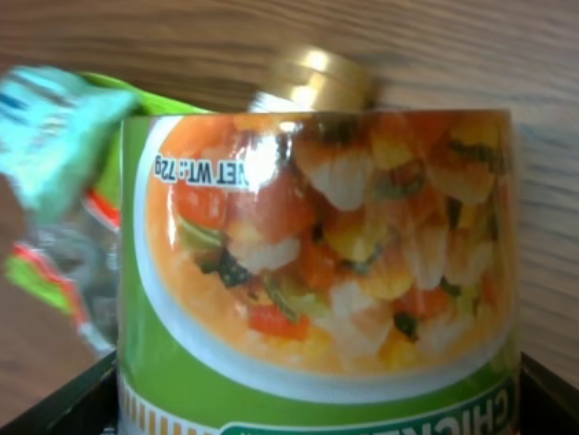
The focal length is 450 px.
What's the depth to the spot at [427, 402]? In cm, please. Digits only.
6.1

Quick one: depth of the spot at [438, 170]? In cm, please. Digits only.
6.1

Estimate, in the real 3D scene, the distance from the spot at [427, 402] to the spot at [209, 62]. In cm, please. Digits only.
24.5

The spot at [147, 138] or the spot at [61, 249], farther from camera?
spot at [61, 249]

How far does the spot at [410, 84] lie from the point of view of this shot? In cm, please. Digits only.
21.8

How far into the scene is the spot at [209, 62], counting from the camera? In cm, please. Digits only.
26.6

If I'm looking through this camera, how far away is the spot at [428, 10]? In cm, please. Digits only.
21.3

